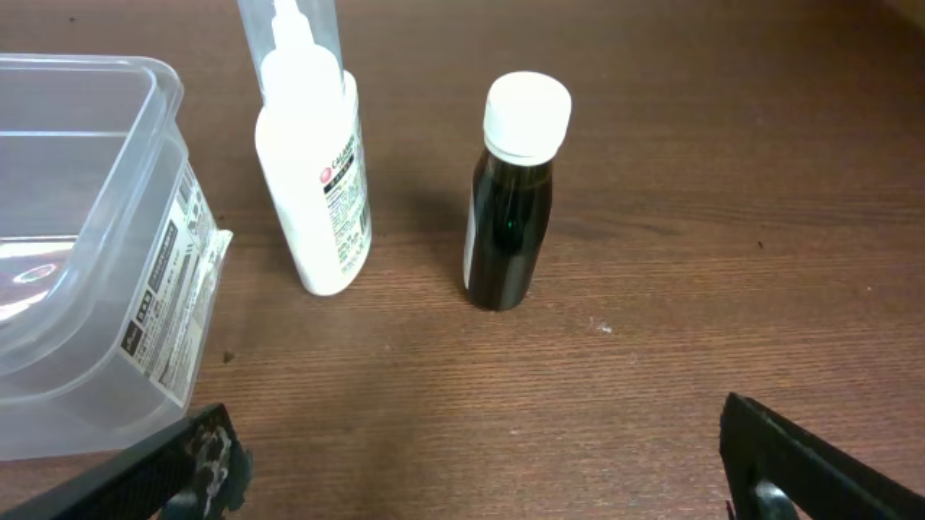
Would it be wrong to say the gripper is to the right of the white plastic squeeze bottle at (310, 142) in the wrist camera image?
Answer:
no
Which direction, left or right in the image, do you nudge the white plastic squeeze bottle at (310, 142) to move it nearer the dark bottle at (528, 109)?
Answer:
right
